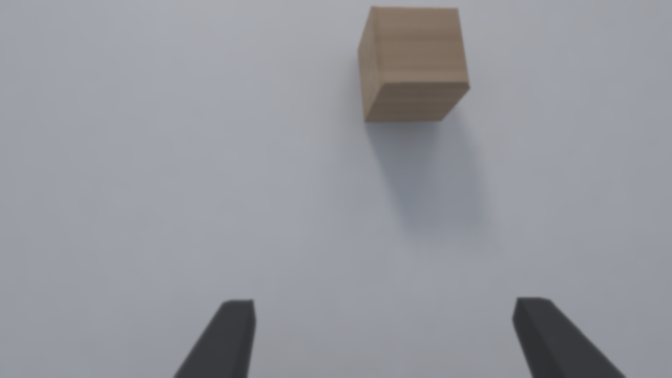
> How much distance separates the camera from the block at (412, 63)? Round it.
The depth is 0.12 metres.
> Depth estimate for the spot at (480, 357), please. Round it.
Looks like 0.13 metres.
> distance camera the spot at (240, 345)
Round it.
0.09 metres from the camera.
> What's the distance to the spot at (589, 145) from the camera position? Round it.
The spot at (589, 145) sits about 0.15 metres away.
> Say the depth of the spot at (152, 329). Round it.
0.12 metres, roughly.
> Would the spot at (206, 82) be more than 0.07 metres from the camera in this shot?
Yes
